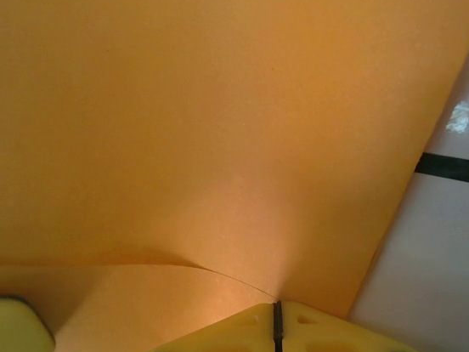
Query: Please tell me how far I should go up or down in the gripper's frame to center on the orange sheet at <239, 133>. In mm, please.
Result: up by 51
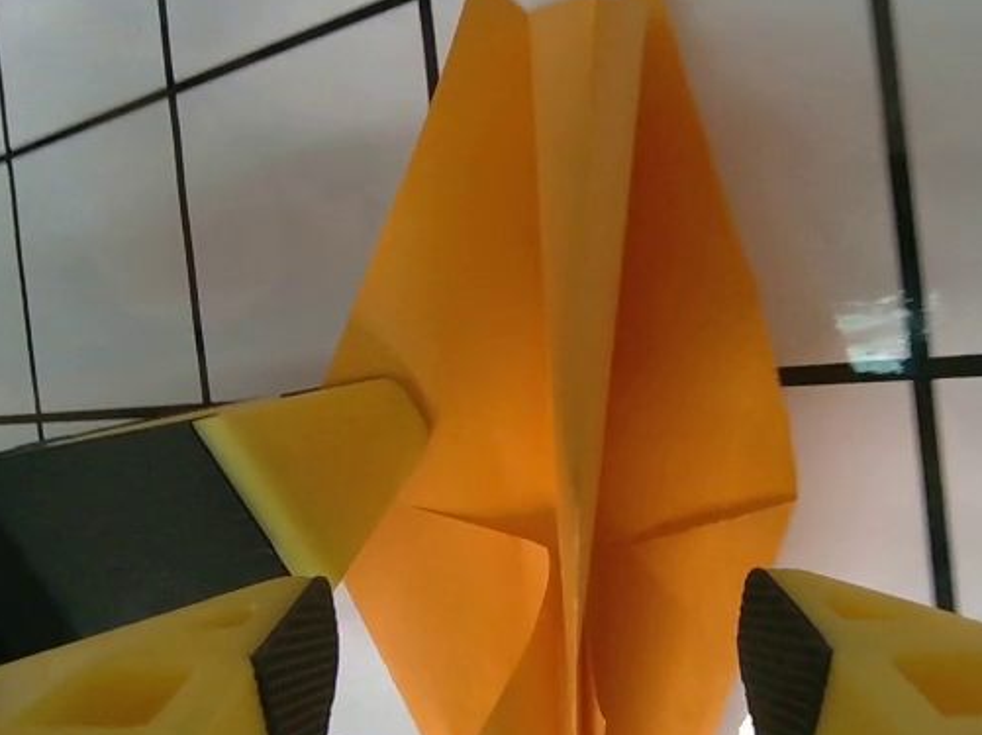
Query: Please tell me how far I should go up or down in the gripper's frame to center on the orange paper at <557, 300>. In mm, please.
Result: up by 12
